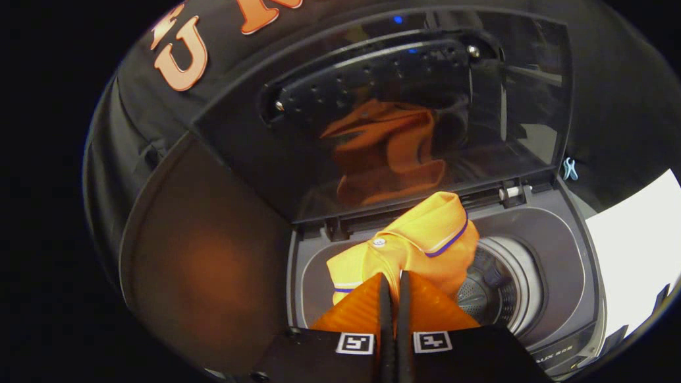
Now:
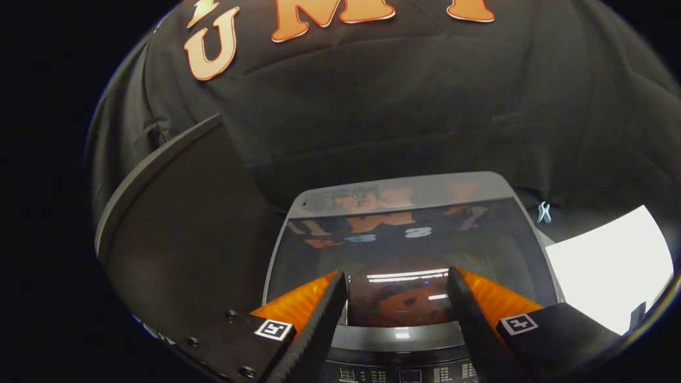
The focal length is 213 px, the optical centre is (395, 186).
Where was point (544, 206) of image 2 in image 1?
[570, 162]
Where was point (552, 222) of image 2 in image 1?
[579, 179]
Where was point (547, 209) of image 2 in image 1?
[573, 165]
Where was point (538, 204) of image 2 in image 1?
[563, 160]
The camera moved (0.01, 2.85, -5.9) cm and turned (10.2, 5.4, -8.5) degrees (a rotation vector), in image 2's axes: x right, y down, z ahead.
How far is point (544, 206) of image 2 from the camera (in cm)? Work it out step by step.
Match in image 1: (570, 162)
Lens distortion: too large to triangulate
Depth by eye ≈ 105.2 cm
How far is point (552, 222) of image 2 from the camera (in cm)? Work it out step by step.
Match in image 1: (579, 179)
Lens distortion: too large to triangulate
Depth by eye ≈ 104.7 cm
